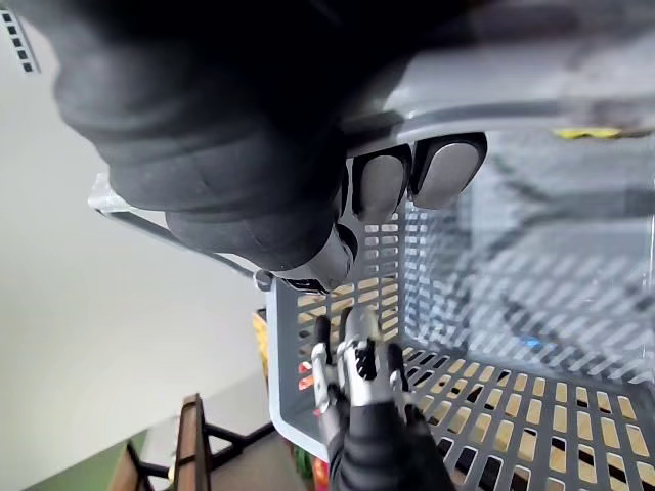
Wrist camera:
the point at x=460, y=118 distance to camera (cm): 6
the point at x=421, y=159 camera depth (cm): 9
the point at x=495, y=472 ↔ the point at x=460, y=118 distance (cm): 25
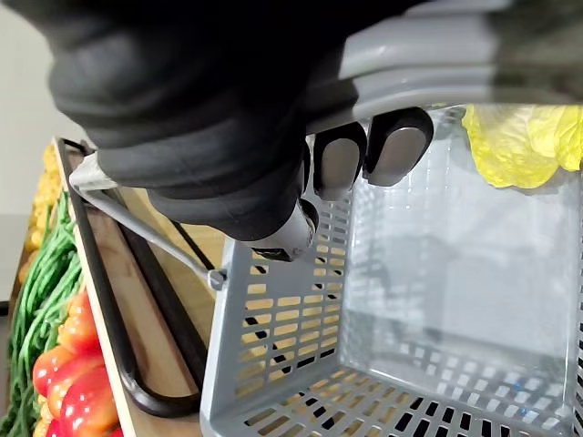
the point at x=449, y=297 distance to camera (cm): 29
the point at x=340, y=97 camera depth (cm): 7
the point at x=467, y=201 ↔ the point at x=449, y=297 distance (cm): 10
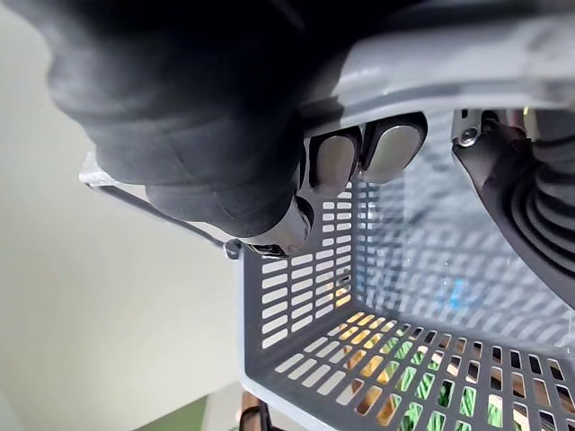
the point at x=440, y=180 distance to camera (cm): 29
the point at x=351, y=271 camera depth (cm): 36
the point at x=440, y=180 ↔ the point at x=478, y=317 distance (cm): 15
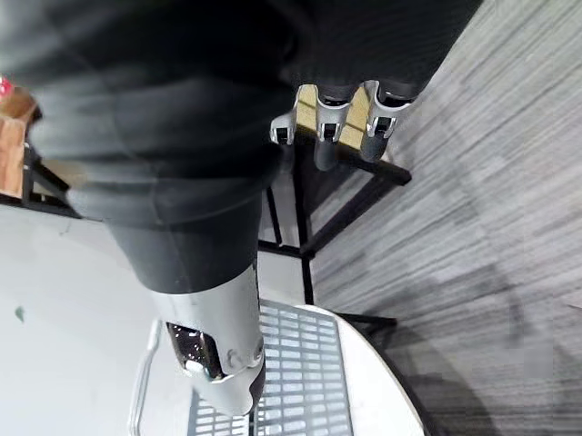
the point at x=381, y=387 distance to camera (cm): 40
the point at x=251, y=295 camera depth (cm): 9
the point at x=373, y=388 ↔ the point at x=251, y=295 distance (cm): 41
